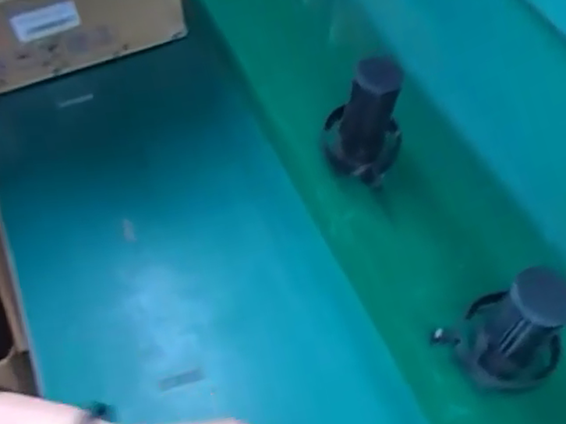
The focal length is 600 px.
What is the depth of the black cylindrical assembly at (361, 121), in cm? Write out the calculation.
Opposite edges: (395, 61), (338, 174)
Real size ≈ 14.7 cm
Apparent size = sqrt((395 - 338)^2 + (174 - 61)^2) = 127 px
Distance = focal length * real size / apparent size = 600 * 14.7 / 127 = 69.4 cm
